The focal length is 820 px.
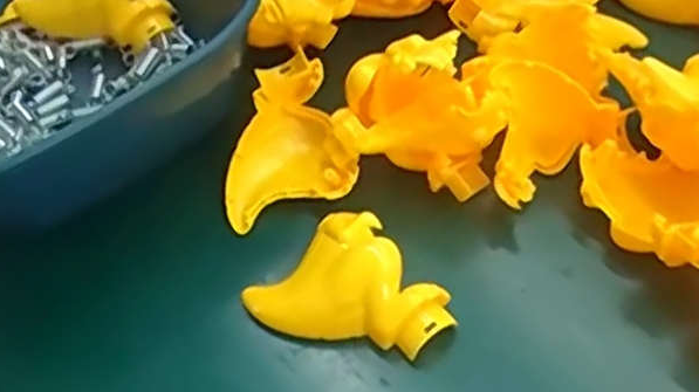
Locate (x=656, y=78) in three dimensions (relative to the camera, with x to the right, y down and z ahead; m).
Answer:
(0.116, -0.044, 0.314)

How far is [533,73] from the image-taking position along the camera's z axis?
1.026ft

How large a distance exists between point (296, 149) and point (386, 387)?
11.5 cm

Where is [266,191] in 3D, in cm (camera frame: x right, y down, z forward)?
(-3.5, -0.2, 35.0)

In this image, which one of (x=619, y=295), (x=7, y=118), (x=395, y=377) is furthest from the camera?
(x=7, y=118)

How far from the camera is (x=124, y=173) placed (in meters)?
0.343

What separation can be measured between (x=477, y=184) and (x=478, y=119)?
0.044 metres

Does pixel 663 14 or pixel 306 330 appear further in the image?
pixel 663 14

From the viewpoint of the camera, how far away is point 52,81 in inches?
15.58

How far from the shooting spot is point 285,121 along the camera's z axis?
1.187 ft

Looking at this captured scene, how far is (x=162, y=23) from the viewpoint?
39.2 centimetres

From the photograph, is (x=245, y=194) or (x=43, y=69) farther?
(x=43, y=69)

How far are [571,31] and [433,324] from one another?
138 millimetres

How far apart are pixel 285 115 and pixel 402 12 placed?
9.3cm

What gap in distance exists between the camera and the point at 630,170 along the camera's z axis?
33.6cm

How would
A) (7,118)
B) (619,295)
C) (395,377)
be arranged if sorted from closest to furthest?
(395,377) < (619,295) < (7,118)

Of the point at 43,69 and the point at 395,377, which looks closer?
the point at 395,377

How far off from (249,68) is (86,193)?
0.284 ft

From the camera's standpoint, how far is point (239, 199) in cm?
34.8

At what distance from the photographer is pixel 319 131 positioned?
14.34 inches

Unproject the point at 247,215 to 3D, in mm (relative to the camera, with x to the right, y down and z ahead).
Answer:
(-43, 8, 345)

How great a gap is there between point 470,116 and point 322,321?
0.309ft

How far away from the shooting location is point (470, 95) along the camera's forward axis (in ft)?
1.015
